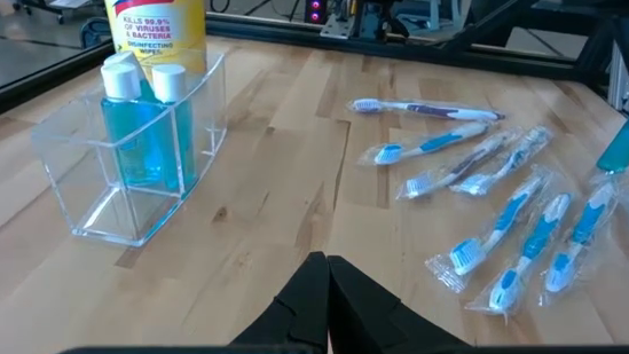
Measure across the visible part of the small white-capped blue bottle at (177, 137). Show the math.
Real size ≈ 9.5 cm
Endpoints: (167, 64), (186, 191)
Size in pixels = √((186 - 167)² + (191 - 64)²) = 128 px
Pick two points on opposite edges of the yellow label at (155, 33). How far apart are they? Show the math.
Real size ≈ 10.0 cm
Endpoints: (112, 33), (204, 33)
Size in pixels = 204 - 112 = 92 px
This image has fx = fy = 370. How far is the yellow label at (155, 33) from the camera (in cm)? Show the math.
Depth = focal length · real size / size in pixels = 370 · 10.0 / 92 = 40.2 cm
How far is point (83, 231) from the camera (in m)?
0.26
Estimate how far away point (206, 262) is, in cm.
24.1
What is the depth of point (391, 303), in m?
0.07
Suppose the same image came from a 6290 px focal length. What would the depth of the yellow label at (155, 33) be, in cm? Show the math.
Depth = focal length · real size / size in pixels = 6290 · 10.0 / 92 = 683.7 cm
